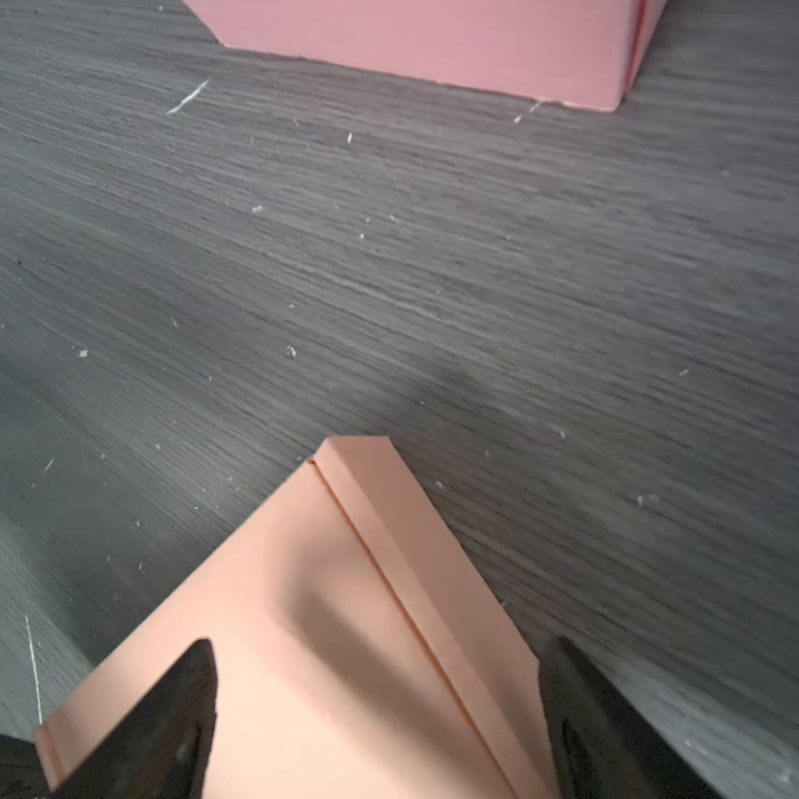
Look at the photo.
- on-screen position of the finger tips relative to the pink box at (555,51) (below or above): below
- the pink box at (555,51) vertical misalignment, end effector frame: 11 cm up
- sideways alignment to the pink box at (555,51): 4 cm to the right
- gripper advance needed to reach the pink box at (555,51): 7 cm
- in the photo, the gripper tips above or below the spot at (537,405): below
